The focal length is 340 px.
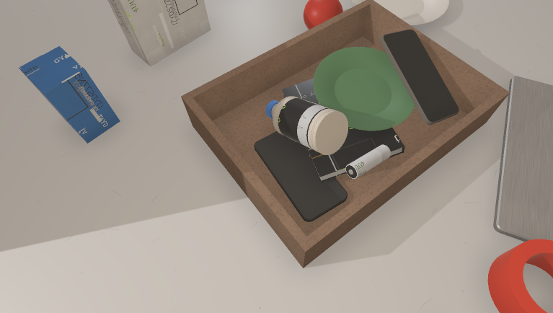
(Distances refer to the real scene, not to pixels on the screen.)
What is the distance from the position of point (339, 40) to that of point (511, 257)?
456mm

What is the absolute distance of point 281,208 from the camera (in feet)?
1.391

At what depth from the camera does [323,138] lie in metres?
0.451

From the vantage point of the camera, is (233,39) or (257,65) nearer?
(257,65)

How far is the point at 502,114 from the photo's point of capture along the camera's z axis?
58.4cm

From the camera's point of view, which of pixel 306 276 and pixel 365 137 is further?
pixel 365 137

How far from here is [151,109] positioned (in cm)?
61.4

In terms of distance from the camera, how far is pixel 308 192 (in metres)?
0.505

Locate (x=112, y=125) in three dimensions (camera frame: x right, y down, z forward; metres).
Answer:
(-0.278, -0.053, 0.592)

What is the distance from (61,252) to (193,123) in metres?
0.260

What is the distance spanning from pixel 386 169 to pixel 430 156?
0.078m

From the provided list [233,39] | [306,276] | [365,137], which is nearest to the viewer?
[306,276]

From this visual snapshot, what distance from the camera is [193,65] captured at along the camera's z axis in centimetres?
66.8

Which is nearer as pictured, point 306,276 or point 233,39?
point 306,276

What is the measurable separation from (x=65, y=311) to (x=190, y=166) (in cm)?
24.7

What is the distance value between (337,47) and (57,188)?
0.540m

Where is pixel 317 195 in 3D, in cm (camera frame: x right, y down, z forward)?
(6.1, 5.8, 50.1)

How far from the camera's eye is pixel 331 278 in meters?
0.449

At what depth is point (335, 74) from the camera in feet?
1.828

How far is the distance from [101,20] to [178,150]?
0.398 metres

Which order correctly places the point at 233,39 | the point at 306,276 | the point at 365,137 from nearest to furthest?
the point at 306,276 < the point at 365,137 < the point at 233,39

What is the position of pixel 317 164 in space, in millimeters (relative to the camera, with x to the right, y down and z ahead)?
(61, 11, 504)

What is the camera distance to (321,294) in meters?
0.439
